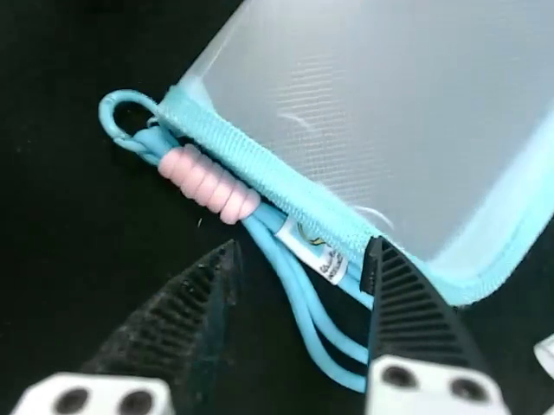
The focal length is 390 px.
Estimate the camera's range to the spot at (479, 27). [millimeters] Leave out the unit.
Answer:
147
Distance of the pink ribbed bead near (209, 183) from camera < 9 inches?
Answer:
yes
